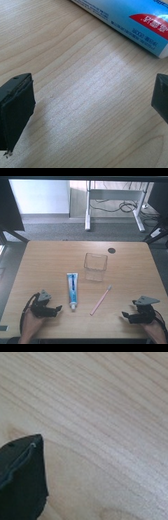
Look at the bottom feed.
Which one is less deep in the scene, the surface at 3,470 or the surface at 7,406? the surface at 3,470
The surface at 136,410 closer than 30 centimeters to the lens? yep
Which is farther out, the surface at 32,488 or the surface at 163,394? the surface at 163,394
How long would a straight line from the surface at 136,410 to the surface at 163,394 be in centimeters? 1.6 centimeters
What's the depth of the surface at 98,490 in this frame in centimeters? 11.9 centimeters
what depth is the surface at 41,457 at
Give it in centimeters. 9.4 centimeters
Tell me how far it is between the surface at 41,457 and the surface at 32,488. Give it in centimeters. 1.1 centimeters
